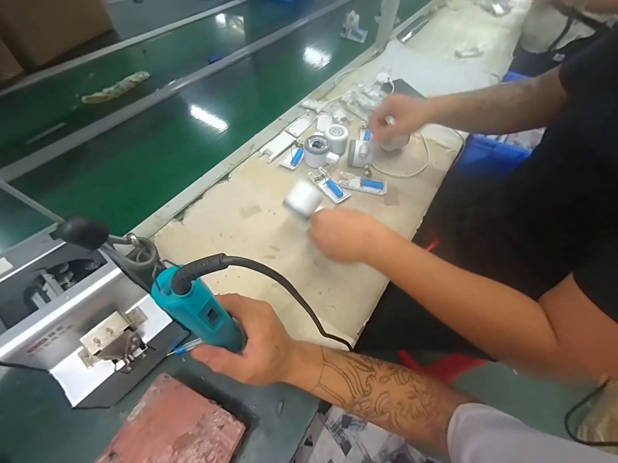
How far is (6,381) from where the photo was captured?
34.0 centimetres

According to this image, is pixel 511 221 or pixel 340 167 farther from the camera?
pixel 340 167

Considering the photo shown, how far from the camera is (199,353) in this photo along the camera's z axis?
0.26 metres

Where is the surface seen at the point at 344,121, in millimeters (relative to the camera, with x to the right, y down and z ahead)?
(97, -297, 709)

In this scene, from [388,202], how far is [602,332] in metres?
0.37

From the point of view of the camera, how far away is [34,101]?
802 millimetres

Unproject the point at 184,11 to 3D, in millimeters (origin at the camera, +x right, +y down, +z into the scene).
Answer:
(-578, -1025, 1216)

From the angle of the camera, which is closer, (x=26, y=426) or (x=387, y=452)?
(x=26, y=426)

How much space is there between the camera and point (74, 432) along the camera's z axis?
32.0cm

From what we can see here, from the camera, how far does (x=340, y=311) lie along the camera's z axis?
429 millimetres

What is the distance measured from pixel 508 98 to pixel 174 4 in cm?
144.5

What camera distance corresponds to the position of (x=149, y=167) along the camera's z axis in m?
1.04

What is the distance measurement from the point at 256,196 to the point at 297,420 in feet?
1.31

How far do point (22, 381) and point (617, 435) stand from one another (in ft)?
5.01

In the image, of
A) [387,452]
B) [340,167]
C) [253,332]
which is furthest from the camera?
[340,167]

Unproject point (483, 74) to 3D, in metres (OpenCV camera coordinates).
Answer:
(0.590, -0.531, 0.882)

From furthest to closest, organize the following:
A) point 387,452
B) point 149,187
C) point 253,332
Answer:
point 149,187 > point 387,452 > point 253,332

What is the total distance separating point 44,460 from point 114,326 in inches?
7.20

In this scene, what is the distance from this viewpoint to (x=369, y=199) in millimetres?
569

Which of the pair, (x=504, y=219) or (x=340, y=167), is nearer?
(x=504, y=219)

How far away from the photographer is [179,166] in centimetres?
113.3

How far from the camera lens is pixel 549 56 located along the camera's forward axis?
42.69 inches

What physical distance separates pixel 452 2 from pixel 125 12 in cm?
154.9
